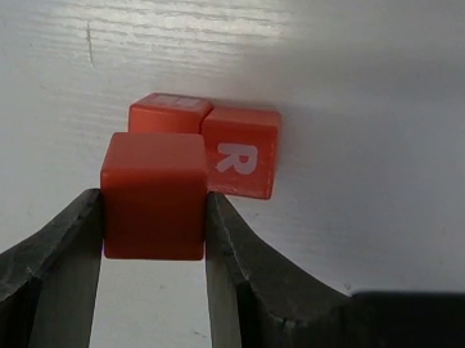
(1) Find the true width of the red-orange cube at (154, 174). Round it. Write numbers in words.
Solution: three centimetres
